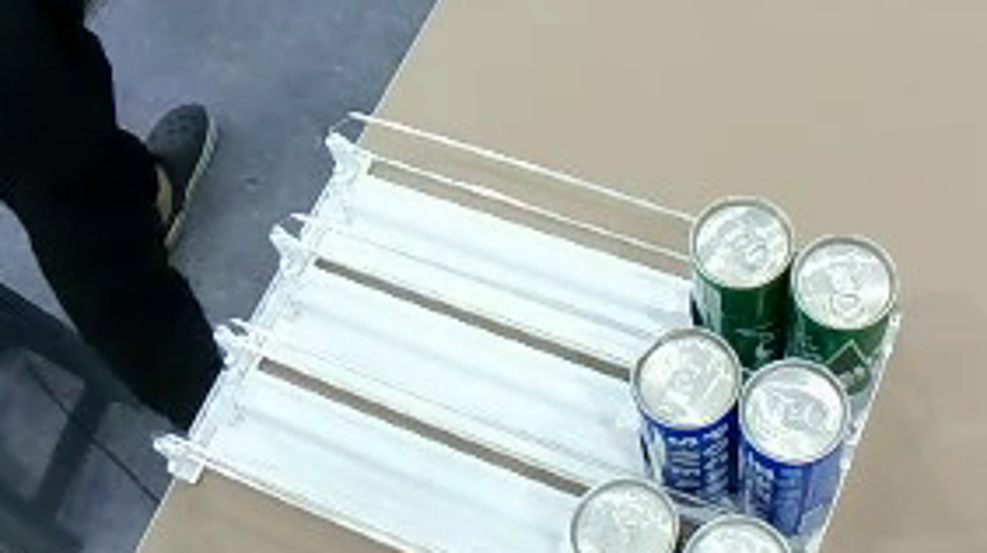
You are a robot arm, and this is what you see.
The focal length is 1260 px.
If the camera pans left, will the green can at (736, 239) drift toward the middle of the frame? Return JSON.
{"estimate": "no"}
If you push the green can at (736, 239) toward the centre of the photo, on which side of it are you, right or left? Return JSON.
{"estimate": "right"}
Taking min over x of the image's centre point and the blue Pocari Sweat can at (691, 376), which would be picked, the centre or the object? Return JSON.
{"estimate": "the centre"}
